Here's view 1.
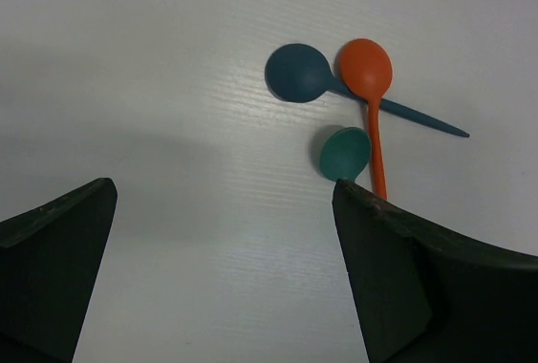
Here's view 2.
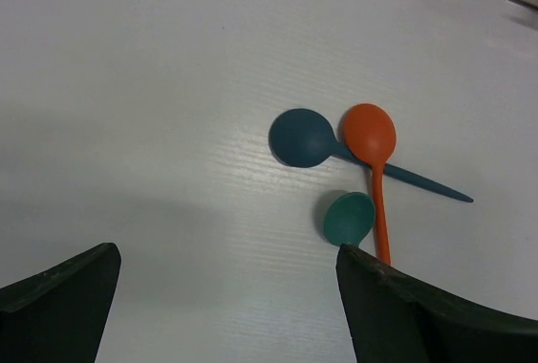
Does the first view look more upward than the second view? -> no
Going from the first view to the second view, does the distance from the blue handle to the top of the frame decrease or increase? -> increase
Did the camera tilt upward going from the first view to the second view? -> yes
